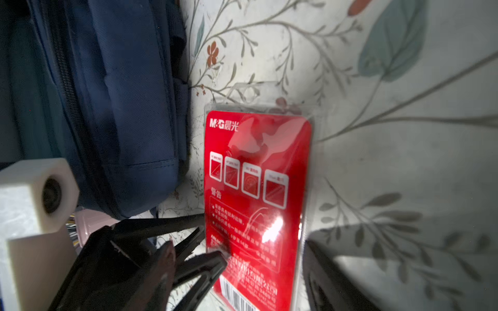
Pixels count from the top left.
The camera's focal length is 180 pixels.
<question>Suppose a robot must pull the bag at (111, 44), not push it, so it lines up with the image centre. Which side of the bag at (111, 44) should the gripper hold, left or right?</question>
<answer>right</answer>
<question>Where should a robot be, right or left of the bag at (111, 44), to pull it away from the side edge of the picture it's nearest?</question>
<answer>right</answer>
